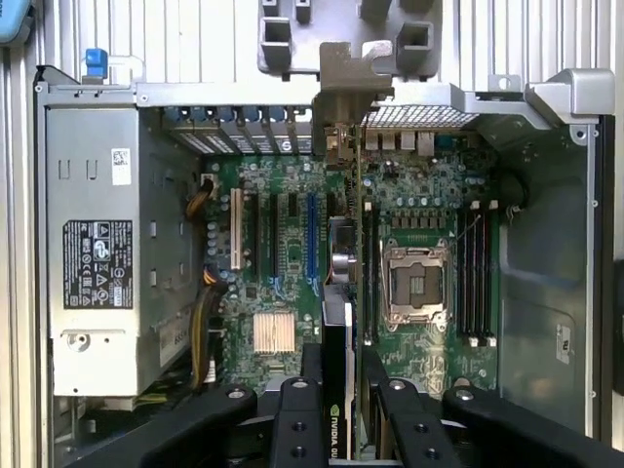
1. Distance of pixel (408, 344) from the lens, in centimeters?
around 42.2 cm
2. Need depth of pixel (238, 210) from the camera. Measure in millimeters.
around 406 mm
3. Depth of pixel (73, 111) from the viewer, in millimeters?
around 271 mm
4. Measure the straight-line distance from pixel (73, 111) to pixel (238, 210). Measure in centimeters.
around 17.4 cm
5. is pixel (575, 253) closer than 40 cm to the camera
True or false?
true
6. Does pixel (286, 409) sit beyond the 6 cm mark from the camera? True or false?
true
